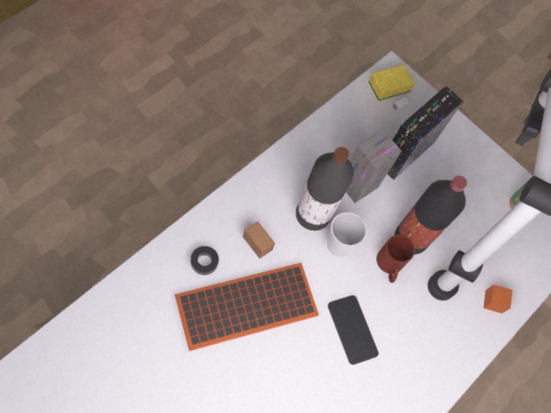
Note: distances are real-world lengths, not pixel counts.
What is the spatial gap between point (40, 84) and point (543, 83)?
1742 millimetres

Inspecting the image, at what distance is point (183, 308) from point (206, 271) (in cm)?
9.8

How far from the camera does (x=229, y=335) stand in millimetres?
1489

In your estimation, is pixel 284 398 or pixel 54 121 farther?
pixel 54 121

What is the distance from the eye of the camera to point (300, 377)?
1487 mm

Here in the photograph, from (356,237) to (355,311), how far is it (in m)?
0.173

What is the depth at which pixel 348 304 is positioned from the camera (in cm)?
156.2

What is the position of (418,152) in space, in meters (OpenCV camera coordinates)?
(0.356, -0.134, 1.687)

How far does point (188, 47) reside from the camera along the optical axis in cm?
256.2

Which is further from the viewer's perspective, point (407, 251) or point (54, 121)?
point (54, 121)

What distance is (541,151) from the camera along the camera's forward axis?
4.042 feet

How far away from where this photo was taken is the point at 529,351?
7.386 feet

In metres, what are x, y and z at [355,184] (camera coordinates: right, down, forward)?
(0.192, -0.052, 1.623)

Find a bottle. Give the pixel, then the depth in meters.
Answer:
(433,212), 1.442 meters

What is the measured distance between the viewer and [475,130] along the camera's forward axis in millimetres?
1819

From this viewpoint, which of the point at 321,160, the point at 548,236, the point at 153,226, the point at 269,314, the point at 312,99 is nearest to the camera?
the point at 321,160

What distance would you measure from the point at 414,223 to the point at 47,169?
1.327 metres

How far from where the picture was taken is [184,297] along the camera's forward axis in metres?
1.507
